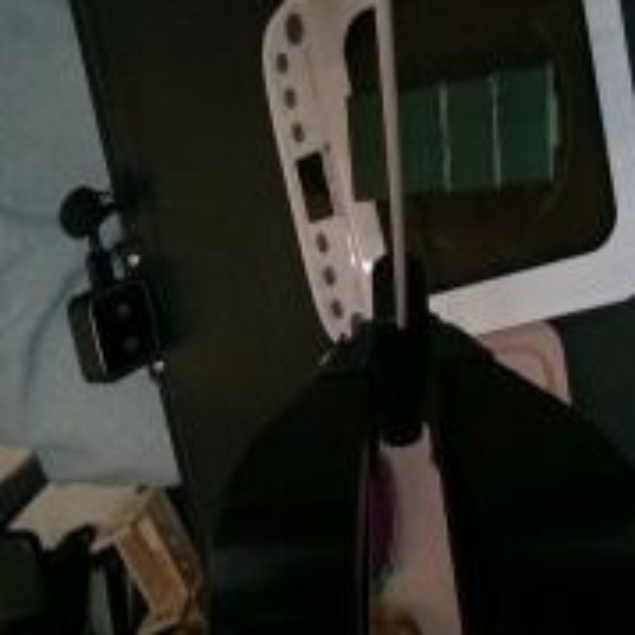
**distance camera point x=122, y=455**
It's roughly 0.611 m from the lens.

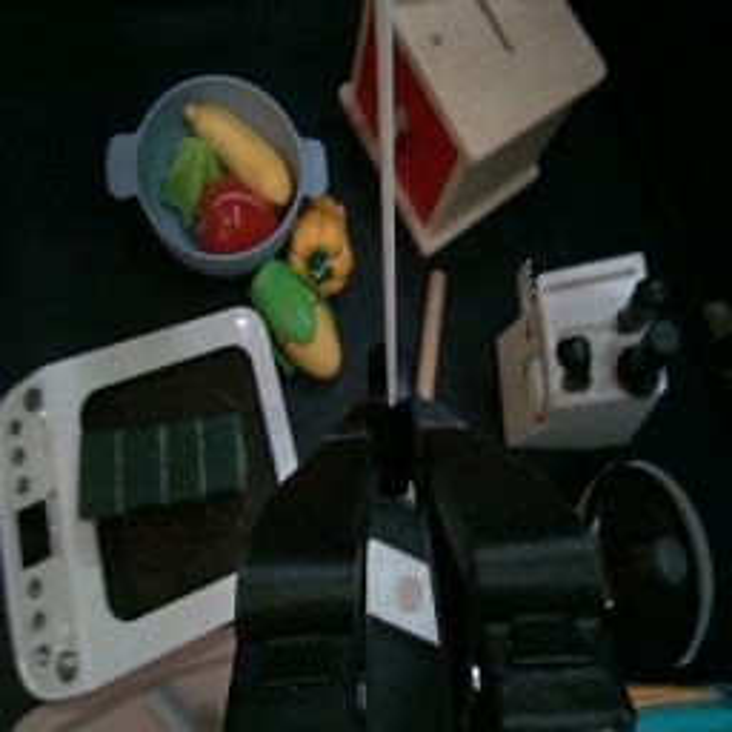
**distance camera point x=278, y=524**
It's roughly 0.081 m from the lens.

